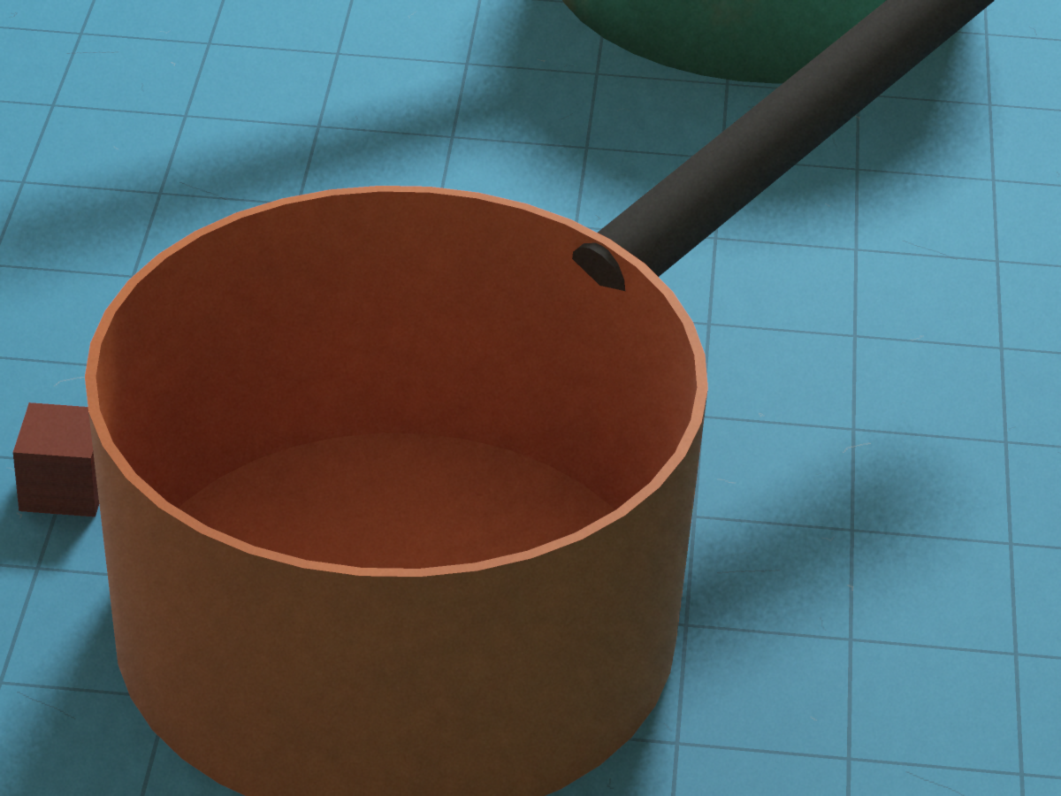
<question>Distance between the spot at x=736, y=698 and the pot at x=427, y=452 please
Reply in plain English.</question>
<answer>It comes to 13.6cm.</answer>
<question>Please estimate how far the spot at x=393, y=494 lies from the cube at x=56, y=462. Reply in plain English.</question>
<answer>Roughly 10.2cm in a straight line.</answer>
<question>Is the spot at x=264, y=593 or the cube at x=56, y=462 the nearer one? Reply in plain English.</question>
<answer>The spot at x=264, y=593 is nearer the lens.</answer>
